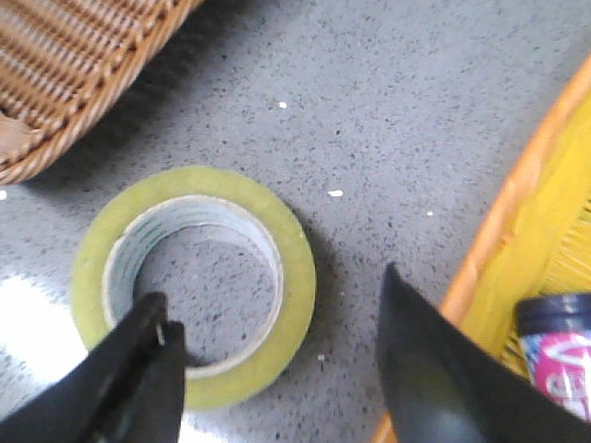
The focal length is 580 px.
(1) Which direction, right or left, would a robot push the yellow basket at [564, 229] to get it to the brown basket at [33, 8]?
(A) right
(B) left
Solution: (B)
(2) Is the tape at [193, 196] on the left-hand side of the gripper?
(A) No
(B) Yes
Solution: (B)
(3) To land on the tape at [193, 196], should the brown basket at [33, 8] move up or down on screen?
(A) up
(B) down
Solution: (B)
